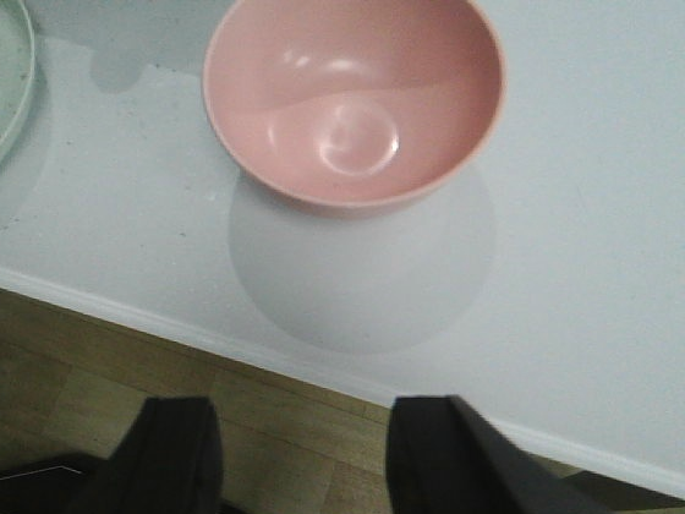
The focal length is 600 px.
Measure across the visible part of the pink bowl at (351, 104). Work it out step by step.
Real size ≈ 12.6 cm
Edges: (207, 107), (498, 107)
Size in the image = 498 - 207 = 291 px
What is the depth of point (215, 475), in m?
0.100
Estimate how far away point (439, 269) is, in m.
0.299
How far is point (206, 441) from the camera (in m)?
0.096
